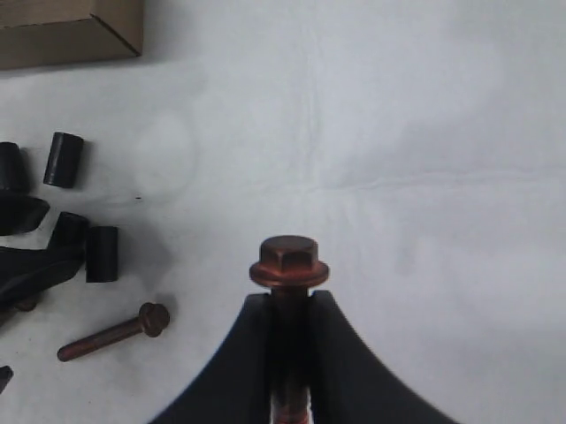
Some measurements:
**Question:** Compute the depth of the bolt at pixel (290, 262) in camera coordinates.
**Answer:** 10.1 cm

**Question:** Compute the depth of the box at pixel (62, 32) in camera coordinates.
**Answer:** 25.2 cm

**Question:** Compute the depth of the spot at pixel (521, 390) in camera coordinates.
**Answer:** 22.3 cm

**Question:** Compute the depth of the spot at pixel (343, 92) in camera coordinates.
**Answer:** 26.0 cm

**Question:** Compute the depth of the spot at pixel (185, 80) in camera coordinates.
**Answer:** 28.0 cm

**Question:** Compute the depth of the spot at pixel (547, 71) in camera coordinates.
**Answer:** 24.0 cm

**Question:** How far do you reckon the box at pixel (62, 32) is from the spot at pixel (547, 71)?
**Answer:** 27.5 cm

